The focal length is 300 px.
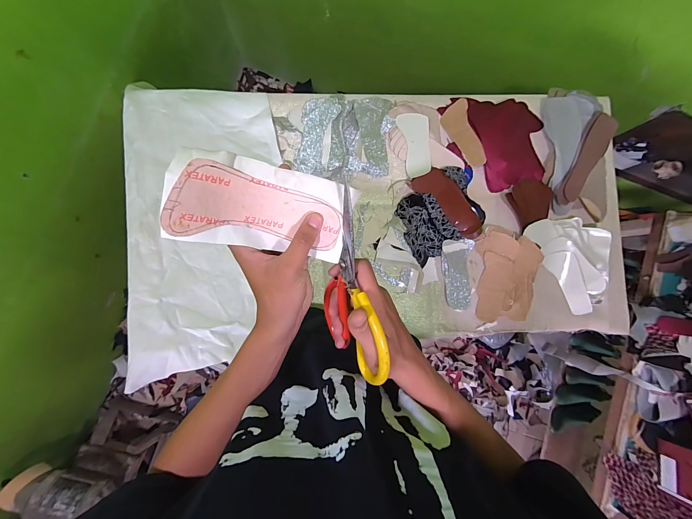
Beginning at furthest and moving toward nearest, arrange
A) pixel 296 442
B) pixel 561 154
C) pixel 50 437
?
pixel 50 437
pixel 561 154
pixel 296 442

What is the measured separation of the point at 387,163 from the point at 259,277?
0.53m

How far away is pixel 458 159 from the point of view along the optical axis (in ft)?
2.38

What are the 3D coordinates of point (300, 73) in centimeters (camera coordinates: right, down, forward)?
(-21.4, -88.2, 139.6)

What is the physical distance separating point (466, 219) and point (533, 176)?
215 mm

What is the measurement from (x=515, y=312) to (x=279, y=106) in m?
0.74

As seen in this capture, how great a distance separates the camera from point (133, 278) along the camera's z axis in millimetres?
659

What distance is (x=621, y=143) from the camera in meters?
1.18

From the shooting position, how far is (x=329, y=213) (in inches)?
11.49

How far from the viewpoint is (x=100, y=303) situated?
1.07m

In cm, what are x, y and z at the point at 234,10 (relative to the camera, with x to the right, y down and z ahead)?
(-44.3, -99.0, 117.4)

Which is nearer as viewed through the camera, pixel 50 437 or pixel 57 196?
pixel 57 196

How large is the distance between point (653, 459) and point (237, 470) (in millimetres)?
1201

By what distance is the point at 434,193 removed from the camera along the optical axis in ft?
2.31

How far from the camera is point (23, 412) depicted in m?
0.89

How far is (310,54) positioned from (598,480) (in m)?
1.83

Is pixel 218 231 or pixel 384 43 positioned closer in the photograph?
pixel 218 231

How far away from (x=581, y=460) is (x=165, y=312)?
1.78m

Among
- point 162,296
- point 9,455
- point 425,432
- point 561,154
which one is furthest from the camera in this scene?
point 9,455

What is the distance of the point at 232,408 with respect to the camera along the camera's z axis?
320 mm

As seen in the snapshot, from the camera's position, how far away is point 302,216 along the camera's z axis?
297 millimetres

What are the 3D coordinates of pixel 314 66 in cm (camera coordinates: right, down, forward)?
(-14.3, -86.7, 132.8)

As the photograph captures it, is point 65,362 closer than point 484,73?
Yes
